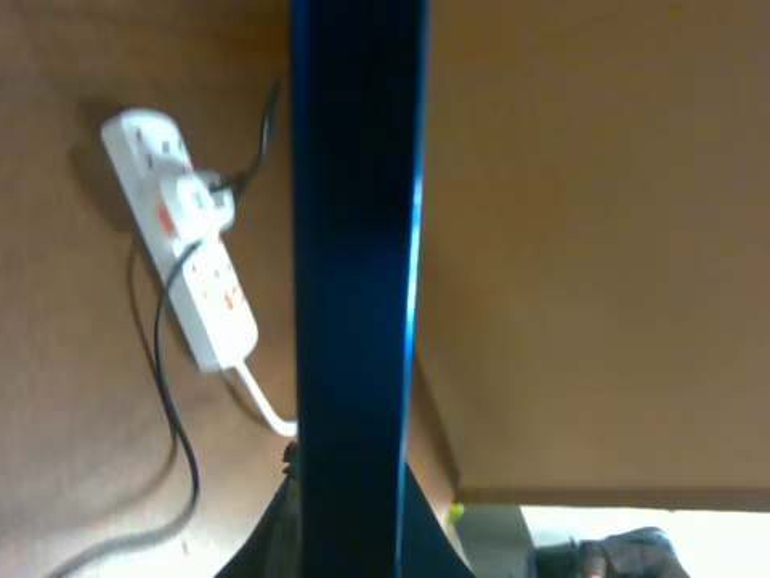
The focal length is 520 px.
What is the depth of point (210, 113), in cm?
51.7
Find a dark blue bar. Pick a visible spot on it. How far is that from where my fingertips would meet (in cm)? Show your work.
Where the fingertips would meet: at (356, 474), depth ≈ 9.5 cm
Dark blue bar: at (358, 39), depth ≈ 5.0 cm
Forward = object depth − fingertip depth = 5.0 − 9.5 = -4.5 cm
Right of the fingertips ≈ 0.1 cm
Down from the fingertips ≈ -5.8 cm
Total distance = √(forward² + right² + down²) = √((-4.5)² + 0.1² + (-5.8)²) = 7.3 cm
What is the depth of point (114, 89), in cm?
41.7
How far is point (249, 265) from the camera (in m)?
0.51
